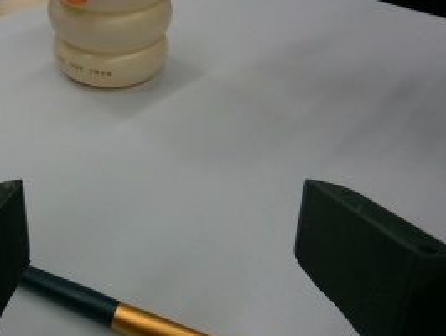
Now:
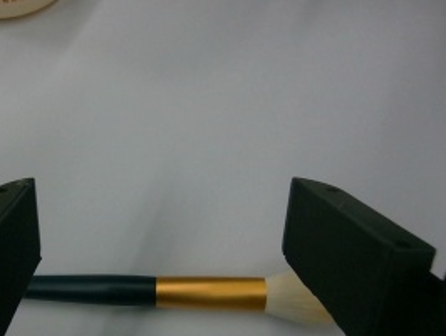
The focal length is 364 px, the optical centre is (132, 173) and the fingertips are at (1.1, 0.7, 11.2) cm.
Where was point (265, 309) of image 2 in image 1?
out of view
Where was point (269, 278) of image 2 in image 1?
out of view
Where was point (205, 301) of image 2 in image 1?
out of view
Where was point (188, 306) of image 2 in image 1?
out of view
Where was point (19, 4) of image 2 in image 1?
[106, 77]
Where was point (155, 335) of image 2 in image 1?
out of view
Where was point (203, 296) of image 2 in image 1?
[154, 331]
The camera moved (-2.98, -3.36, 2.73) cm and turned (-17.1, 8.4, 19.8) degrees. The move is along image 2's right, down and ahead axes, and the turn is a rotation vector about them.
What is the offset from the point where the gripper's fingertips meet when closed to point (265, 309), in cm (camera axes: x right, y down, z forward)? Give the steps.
Match in image 1: out of view, so can't triangulate
Depth ≈ 15.1 cm
Right of the camera = (x − centre x) × depth / focal length = (265 − 132) × 15.1 / 364 = 5.5 cm
Down from the camera = (y − centre y) × depth / focal length = (309 − 173) × 15.1 / 364 = 5.6 cm
From the fingertips = (right, down, depth) − fingertips = (5.5, 5.6, 15.1) − (1.1, 0.7, 11.2) = (4.4, 4.9, 3.9) cm
If I closed now, would that point be between the fingertips? no
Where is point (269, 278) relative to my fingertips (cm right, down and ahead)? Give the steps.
Match in image 1: out of view, so can't triangulate
Depth ≈ 15.4 cm
Right of the camera = (x − centre x) × depth / focal length = (269 − 132) × 15.4 / 364 = 5.8 cm
Down from the camera = (y − centre y) × depth / focal length = (278 − 173) × 15.4 / 364 = 4.4 cm
From the fingertips = (right, down, depth) − fingertips = (5.8, 4.4, 15.4) − (1.1, 0.7, 11.2) = (4.7, 3.7, 4.2) cm
If I closed now, would that point be between the fingertips? no
